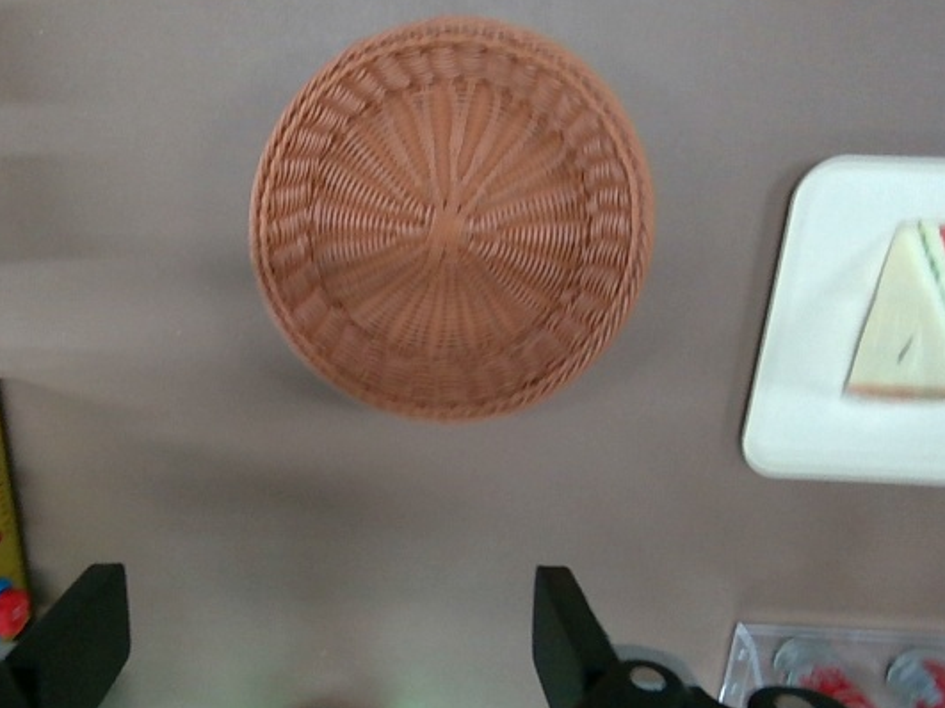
Before I do anything, I need to know how wide the round reddish-brown basket at column 451, row 194 is. Report lengths in cm. Something like 28.8 cm.
Please report the distance between the lens and the round reddish-brown basket at column 451, row 194. Report lengths in cm. Depth: 53.6 cm.
